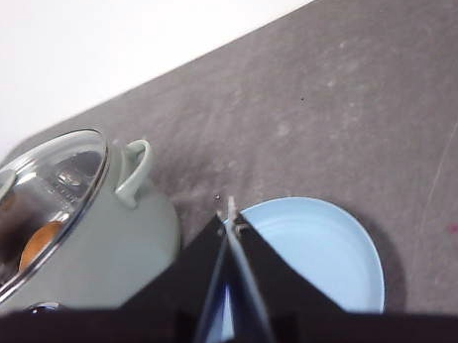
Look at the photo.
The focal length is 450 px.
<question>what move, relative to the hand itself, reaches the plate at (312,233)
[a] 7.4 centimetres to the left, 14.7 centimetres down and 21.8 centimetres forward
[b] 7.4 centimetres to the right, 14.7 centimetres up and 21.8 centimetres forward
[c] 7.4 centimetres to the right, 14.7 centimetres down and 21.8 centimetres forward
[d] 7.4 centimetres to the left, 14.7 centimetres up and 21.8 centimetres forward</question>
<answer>[c] 7.4 centimetres to the right, 14.7 centimetres down and 21.8 centimetres forward</answer>
